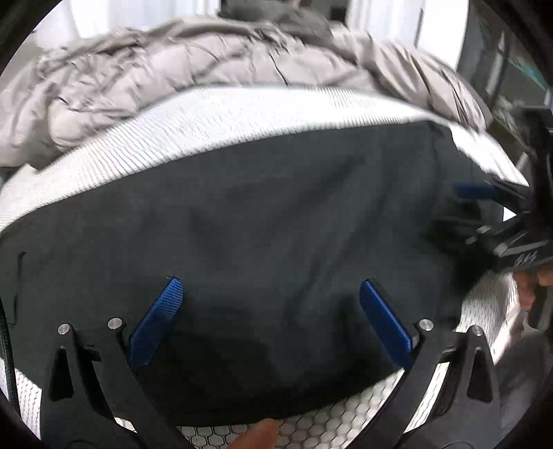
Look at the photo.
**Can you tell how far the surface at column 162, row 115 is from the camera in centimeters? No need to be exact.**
40

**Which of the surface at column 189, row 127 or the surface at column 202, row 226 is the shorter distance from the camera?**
surface at column 202, row 226

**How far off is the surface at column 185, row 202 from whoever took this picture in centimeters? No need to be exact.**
21

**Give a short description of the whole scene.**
A dark garment is spread out on a pale, textured surface, with a crumpled grey cover bunched up behind it. A gripper with two jaws reaches in from the bottom, and another dark gripping device is at the right edge near a person's hand.

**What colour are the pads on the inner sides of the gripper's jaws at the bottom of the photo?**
Blue

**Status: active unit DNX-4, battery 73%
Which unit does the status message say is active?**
DNX-4

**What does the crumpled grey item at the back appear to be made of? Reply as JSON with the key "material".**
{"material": "fabric"}

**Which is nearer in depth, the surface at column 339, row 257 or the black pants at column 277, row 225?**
surface at column 339, row 257

